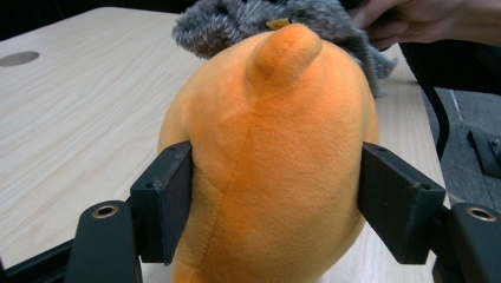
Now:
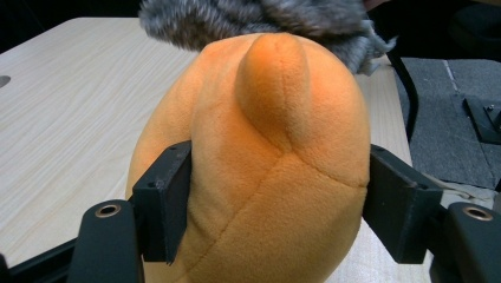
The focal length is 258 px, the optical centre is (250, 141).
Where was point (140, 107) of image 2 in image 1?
[167, 94]
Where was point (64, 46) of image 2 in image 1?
[92, 31]
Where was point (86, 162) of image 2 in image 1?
[112, 139]
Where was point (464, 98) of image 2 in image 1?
[470, 130]
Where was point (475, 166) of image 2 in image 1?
[477, 198]
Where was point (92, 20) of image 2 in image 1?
[121, 10]
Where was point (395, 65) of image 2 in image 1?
[421, 81]
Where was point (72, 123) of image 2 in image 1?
[99, 101]
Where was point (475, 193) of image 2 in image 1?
hidden
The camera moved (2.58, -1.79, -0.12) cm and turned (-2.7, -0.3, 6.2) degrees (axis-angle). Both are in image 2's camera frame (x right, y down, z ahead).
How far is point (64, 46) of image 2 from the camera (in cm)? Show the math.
Match in image 1: (92, 31)
Lens distortion: small
Corrected for the turn = (92, 31) rotated by (2.7, 0.3, -6.2) degrees = (79, 35)
Disparity in x = 79 - 64 = 15 px
Pixels from centre = 79 - 250 = -171 px
Depth = (focal length * move right - pixels from centre * move ahead) / disparity = (258 * 2.58 - (-171) * (-0.12)) / 15 = (665.64 - 20.52) / 15 = 645.12 / 15 = 43.0 cm
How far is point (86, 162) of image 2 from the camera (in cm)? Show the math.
Match in image 1: (112, 139)
Lens distortion: small
Corrected for the turn = (112, 139) rotated by (2.7, 0.3, -6.2) degrees = (114, 142)
Disparity in x = 114 - 86 = 28 px
Pixels from centre = 114 - 250 = -136 px
Depth = (focal length * move right - pixels from centre * move ahead) / disparity = (258 * 2.58 - (-136) * (-0.12)) / 28 = (665.64 - 16.32) / 28 = 649.32 / 28 = 23.2 cm
